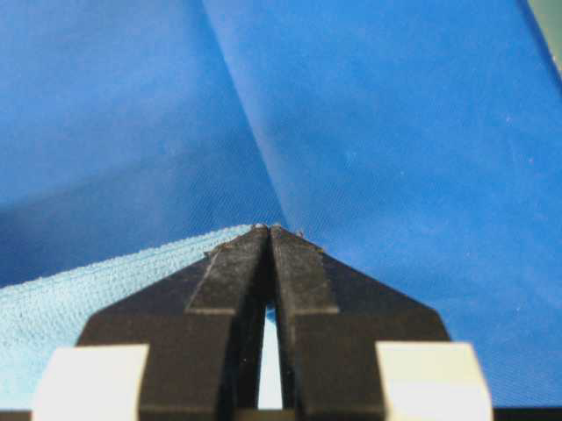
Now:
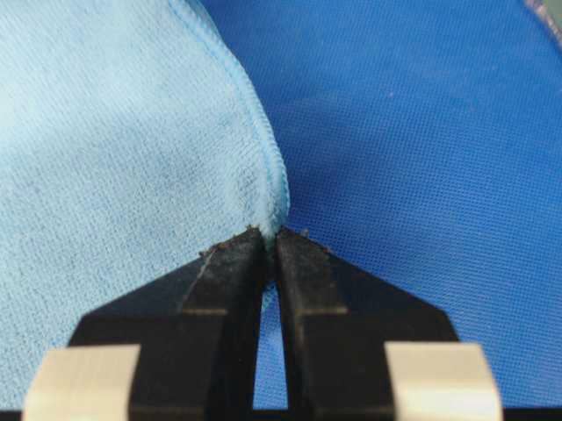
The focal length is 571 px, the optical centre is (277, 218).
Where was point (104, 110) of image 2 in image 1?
hidden
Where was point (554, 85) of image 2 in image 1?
out of view
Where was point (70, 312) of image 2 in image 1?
out of view
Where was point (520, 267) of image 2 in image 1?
out of view
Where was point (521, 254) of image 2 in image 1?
out of view
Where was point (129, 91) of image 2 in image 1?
hidden
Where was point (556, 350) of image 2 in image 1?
out of view
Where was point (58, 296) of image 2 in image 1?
out of view
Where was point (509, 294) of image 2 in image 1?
out of view
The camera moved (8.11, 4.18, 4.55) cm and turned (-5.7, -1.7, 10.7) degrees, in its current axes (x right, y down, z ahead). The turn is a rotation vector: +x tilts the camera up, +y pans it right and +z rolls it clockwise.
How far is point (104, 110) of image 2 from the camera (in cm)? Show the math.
Same point in image 1: hidden, so can't triangulate
Estimated depth ≈ 19.2 cm
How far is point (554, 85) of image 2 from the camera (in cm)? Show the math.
Same point in image 1: out of view, so can't triangulate
Estimated depth ≈ 21.4 cm
